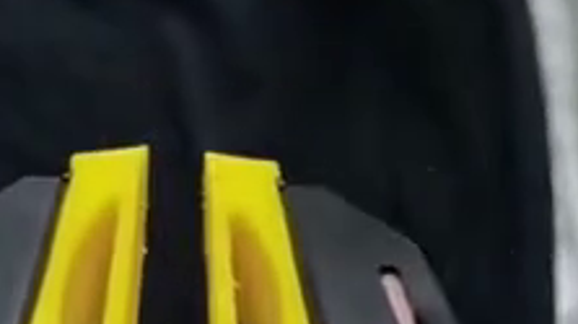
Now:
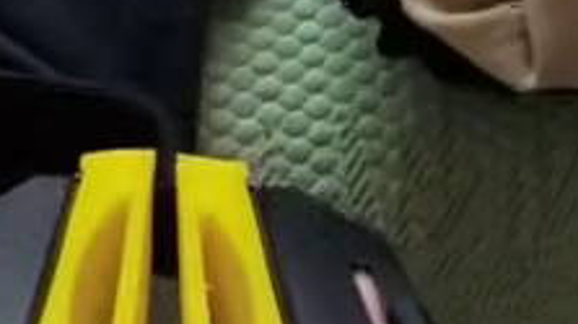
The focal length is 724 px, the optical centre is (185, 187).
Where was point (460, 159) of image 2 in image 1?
out of view
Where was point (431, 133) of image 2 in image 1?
out of view
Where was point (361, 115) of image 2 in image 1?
out of view
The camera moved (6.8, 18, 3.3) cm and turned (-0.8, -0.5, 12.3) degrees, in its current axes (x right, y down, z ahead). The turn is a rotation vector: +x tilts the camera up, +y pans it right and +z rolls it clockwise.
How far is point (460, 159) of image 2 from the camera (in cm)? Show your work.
In image 1: out of view, so can't triangulate
Estimated depth ~ 19.4 cm
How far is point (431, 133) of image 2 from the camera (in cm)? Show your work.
In image 1: out of view, so can't triangulate
Estimated depth ~ 19.4 cm
